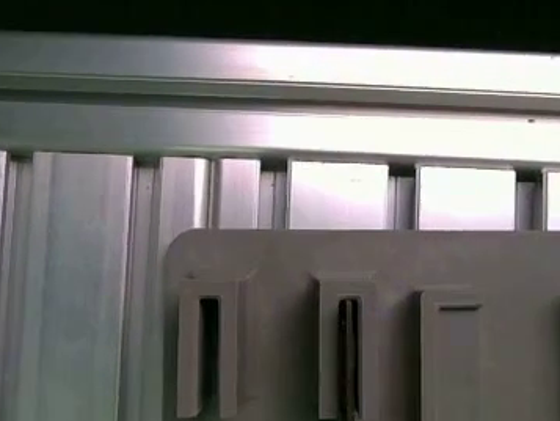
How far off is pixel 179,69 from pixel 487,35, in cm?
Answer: It's about 89.2cm.
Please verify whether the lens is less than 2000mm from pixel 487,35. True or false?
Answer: True.
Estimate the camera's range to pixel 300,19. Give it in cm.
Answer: Estimated at 97.6cm.
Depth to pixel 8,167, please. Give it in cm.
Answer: It's 19.3cm away.
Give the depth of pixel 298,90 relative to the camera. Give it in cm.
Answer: Roughly 19.3cm.
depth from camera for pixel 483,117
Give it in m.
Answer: It's 0.192m away.
